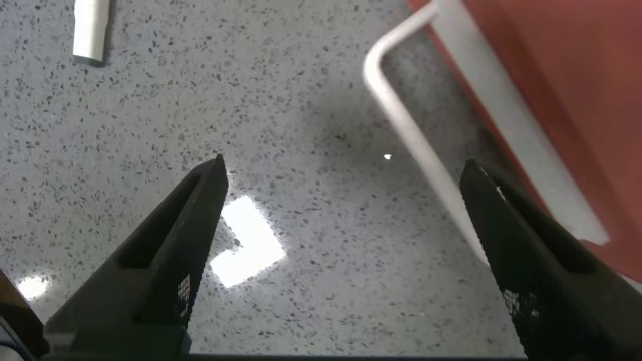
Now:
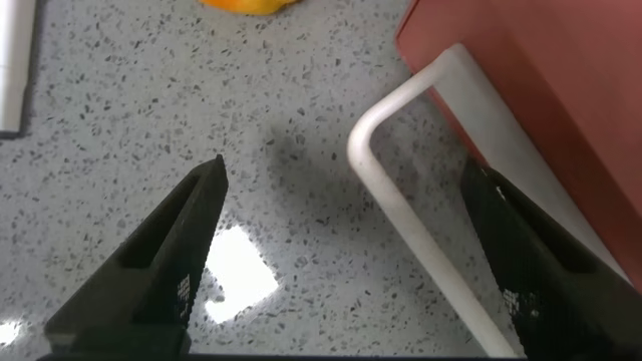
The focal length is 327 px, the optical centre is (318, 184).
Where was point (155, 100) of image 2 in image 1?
[209, 38]
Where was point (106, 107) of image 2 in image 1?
[170, 43]
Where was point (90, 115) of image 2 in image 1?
[157, 49]
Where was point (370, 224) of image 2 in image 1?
[378, 141]
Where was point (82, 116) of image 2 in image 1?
[151, 50]
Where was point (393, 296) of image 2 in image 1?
[394, 199]
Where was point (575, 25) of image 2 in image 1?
out of view
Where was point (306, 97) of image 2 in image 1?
[330, 37]
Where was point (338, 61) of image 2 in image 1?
[357, 7]
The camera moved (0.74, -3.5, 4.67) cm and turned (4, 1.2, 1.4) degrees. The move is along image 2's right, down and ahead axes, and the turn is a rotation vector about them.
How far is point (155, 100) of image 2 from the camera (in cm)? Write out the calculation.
Match in image 1: (209, 38)
Lens distortion: small
Without the rotation = (209, 38) rotated by (-4, -1.2, -1.4) degrees = (201, 66)
Disparity in x = 201 - 155 = 46 px
Pixels from centre = 201 - 318 = -117 px
Depth = (focal length · move right - pixels from centre · move ahead) / disparity = (327 · 0.74 - (-117) · 4.67) / 46 = (241.98 - (-546.39)) / 46 = 788.37 / 46 = 17.1 cm
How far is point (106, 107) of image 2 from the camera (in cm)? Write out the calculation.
Match in image 1: (170, 43)
Lens distortion: small
Without the rotation = (170, 43) rotated by (-4, -1.2, -1.4) degrees = (163, 72)
Disparity in x = 163 - 106 = 57 px
Pixels from centre = 163 - 318 = -155 px
Depth = (focal length · move right - pixels from centre · move ahead) / disparity = (327 · 0.74 - (-155) · 4.67) / 57 = (241.98 - (-723.85)) / 57 = 965.83 / 57 = 16.9 cm
